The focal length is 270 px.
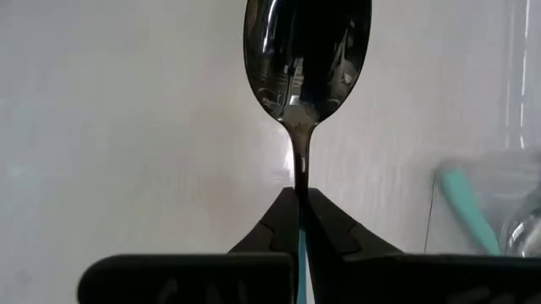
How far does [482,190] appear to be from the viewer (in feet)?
0.90

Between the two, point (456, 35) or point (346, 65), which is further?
point (456, 35)

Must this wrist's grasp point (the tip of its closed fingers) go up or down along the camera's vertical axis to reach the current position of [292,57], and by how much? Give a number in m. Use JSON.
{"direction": "up", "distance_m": 0.052}

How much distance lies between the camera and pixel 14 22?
0.22 metres

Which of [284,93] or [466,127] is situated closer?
[284,93]

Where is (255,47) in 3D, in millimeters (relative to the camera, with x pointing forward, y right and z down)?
(97, -6, -38)

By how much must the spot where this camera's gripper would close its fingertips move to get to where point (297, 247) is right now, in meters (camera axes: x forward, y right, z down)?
(-0.045, -0.005, 0.003)

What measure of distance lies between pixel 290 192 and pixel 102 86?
0.673 ft

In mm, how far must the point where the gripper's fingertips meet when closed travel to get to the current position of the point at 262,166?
135

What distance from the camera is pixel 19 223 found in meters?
0.21

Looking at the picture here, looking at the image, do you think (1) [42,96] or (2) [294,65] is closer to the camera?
(2) [294,65]

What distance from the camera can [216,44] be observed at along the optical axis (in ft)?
0.78

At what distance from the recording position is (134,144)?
0.23 meters

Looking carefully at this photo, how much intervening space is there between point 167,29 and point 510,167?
360mm

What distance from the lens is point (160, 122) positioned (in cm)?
23.1

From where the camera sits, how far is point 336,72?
0.323ft

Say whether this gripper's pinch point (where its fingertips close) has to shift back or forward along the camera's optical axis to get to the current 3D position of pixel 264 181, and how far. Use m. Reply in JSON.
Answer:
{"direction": "forward", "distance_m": 0.133}

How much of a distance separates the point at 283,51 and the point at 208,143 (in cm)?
15.5

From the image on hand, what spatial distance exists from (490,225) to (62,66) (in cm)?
41.9

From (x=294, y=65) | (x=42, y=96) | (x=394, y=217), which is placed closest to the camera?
(x=294, y=65)

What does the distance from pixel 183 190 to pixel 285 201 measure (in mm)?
163

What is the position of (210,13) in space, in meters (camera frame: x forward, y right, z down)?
(0.239, -0.054, -0.123)

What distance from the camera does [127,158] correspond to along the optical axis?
22.6 cm

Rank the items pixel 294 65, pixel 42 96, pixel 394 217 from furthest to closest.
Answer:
1. pixel 394 217
2. pixel 42 96
3. pixel 294 65

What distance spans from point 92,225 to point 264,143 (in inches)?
6.16

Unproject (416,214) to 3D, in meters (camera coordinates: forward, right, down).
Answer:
(0.263, 0.139, 0.058)

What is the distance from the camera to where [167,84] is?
9.14 inches
